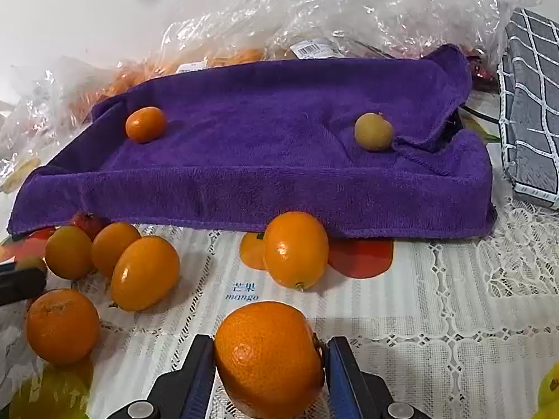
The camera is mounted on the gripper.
Question: Determine the physical width of the bright orange at pixel (268, 360).
Answer: 0.033m

